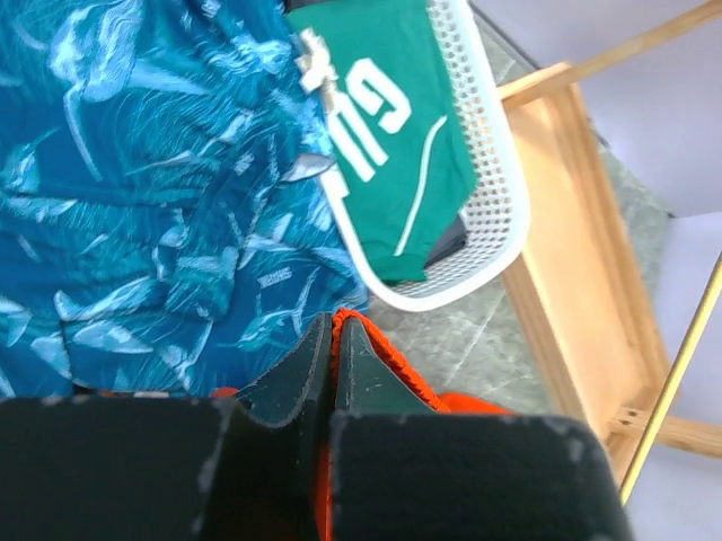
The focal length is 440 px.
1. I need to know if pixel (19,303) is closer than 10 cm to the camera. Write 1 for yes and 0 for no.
0
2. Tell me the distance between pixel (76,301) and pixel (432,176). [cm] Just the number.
33.9
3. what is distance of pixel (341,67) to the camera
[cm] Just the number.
40.2
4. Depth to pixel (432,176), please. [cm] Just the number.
46.3
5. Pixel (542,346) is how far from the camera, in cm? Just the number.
58.8
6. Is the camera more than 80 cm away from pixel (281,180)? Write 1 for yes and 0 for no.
0
